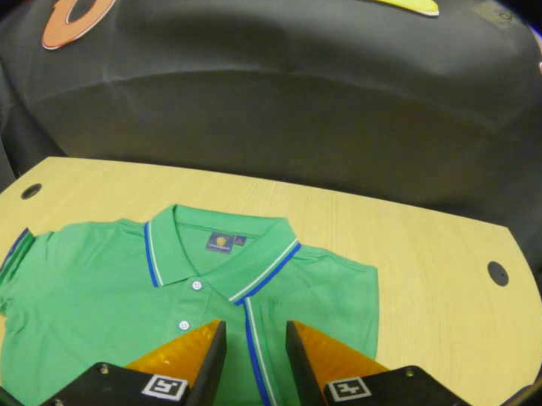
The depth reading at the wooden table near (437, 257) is 266 mm.
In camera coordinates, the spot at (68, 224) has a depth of 254 mm.
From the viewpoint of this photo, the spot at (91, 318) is 148 mm away.
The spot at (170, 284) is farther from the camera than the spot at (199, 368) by 121 mm.
